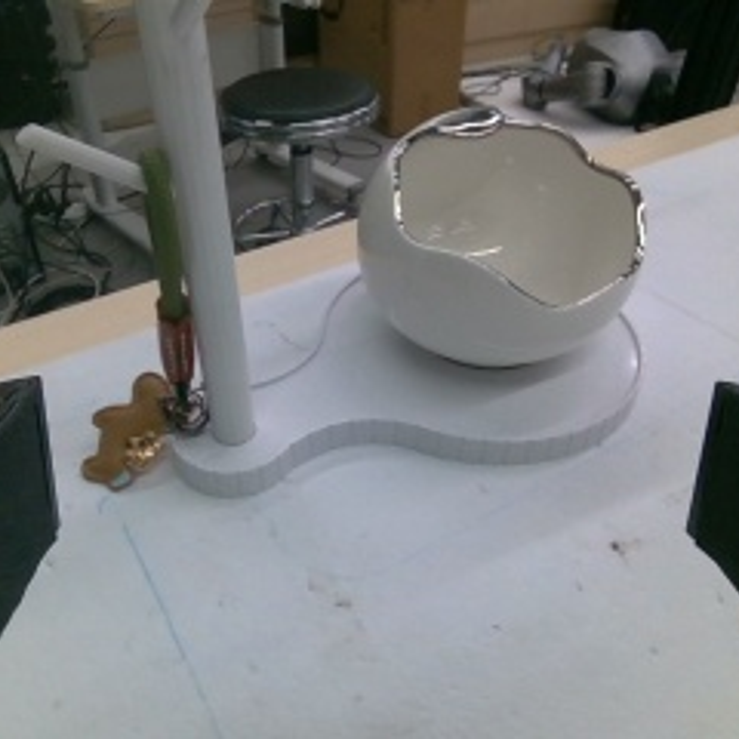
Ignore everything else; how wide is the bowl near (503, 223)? 12.4 cm, roughly.
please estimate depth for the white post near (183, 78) Depth: 20.5 cm.
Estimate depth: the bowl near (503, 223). About 36.5 cm.
